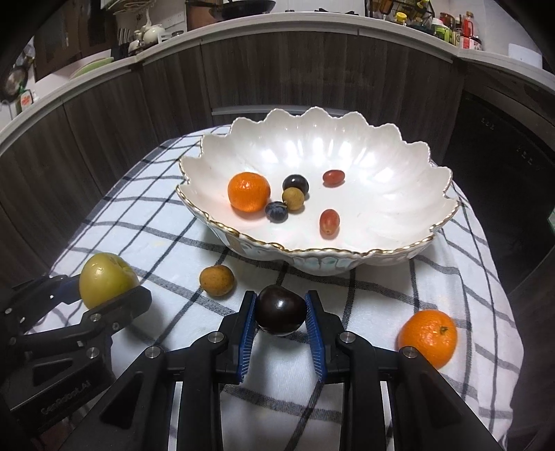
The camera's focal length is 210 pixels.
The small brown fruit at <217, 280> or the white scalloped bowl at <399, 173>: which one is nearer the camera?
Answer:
small brown fruit
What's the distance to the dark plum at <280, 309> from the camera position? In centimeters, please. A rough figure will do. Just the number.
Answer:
11
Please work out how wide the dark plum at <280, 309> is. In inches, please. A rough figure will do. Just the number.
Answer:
1
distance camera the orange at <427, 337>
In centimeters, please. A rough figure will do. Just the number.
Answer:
10
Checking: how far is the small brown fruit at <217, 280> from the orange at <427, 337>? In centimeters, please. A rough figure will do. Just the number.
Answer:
15
